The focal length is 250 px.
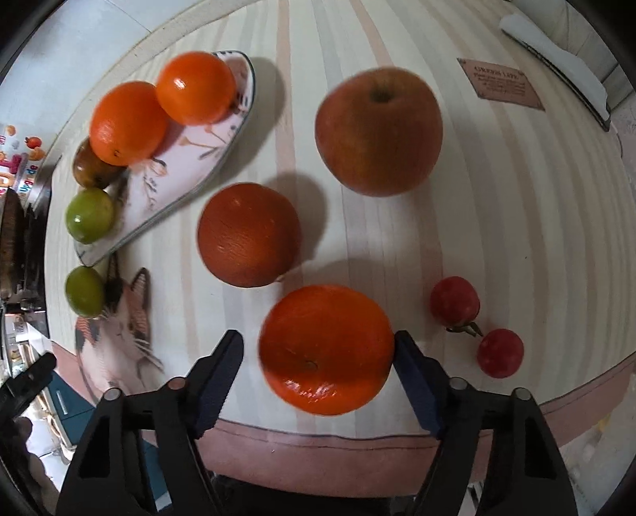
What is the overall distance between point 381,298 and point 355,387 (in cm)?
5.8

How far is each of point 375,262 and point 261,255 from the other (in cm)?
6.5

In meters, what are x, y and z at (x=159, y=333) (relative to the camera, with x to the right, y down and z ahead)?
(-0.135, 0.055, 0.177)

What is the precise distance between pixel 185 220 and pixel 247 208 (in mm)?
100

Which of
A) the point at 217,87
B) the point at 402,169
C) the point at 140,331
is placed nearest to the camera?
the point at 402,169

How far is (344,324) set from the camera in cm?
9.4

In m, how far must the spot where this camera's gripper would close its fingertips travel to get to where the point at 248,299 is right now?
0.054

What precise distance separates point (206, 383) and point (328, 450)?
12.0cm

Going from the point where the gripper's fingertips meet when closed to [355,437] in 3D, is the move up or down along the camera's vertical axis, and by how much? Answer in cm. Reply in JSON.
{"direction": "down", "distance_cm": 7.6}

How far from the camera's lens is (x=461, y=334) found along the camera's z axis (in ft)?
0.403

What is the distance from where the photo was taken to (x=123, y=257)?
19.2cm

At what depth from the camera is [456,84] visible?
12.1 cm

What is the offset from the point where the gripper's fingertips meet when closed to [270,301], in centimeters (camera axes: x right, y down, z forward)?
(-2.9, -1.6, 2.2)

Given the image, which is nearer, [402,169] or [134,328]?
[402,169]

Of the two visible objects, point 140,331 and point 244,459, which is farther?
point 140,331

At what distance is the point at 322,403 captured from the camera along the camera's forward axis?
0.305 ft

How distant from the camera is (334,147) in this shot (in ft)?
0.316

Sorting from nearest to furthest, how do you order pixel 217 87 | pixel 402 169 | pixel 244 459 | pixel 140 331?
pixel 402 169
pixel 217 87
pixel 244 459
pixel 140 331

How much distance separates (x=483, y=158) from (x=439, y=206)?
2.02 inches

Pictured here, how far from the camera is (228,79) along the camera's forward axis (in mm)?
119

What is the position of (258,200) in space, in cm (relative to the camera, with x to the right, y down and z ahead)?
(-2.6, -3.1, 10.4)

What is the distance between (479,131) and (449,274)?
0.102m

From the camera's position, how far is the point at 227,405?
15.8 cm

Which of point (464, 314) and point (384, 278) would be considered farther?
point (384, 278)

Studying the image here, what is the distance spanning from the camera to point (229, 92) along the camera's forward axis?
12.8 centimetres

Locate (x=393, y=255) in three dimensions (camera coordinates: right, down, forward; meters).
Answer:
(0.043, -0.008, 0.134)

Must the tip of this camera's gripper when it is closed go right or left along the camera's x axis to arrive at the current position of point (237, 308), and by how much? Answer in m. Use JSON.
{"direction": "left", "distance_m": 0.053}
